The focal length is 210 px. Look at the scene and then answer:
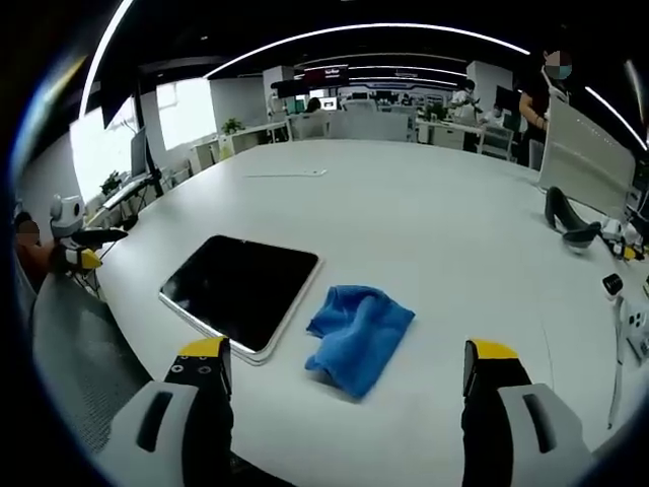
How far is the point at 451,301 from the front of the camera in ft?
0.70

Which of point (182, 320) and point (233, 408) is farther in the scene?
point (182, 320)

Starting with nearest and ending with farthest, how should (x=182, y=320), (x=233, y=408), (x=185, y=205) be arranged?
1. (x=233, y=408)
2. (x=182, y=320)
3. (x=185, y=205)

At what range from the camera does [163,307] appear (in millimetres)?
227

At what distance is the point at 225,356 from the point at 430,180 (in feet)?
1.88

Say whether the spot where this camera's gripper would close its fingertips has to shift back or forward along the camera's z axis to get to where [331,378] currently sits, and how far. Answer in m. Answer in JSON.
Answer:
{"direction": "forward", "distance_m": 0.034}

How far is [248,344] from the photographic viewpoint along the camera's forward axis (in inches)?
7.26

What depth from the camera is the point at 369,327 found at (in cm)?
18.3

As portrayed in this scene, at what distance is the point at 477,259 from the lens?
264 millimetres

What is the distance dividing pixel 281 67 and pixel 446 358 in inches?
256.37

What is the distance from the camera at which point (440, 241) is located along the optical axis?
0.30 m

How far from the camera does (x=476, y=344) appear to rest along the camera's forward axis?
8.8cm

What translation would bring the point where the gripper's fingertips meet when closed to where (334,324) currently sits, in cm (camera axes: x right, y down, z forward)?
(-1.3, 2.1, 7.2)

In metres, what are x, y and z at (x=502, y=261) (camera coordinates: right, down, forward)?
(0.256, 0.023, 0.254)

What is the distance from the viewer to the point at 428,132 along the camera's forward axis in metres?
2.44

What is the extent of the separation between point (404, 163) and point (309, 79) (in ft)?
9.81

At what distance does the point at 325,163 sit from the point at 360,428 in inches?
27.38

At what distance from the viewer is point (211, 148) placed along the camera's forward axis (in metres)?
4.05

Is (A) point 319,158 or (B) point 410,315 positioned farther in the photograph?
(A) point 319,158

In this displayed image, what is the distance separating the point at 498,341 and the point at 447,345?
65 mm

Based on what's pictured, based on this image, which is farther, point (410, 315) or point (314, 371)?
point (410, 315)

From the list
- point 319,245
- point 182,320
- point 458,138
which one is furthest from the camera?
point 458,138

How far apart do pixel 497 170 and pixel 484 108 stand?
3914 mm

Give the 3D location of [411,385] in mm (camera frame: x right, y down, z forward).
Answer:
(66, 122, 150)

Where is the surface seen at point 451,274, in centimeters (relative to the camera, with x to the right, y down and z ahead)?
(15.1, 3.6, 24.7)

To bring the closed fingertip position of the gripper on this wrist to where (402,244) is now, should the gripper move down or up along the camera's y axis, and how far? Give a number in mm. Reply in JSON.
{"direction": "up", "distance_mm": 59}

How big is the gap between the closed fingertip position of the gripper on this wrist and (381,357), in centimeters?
6.4
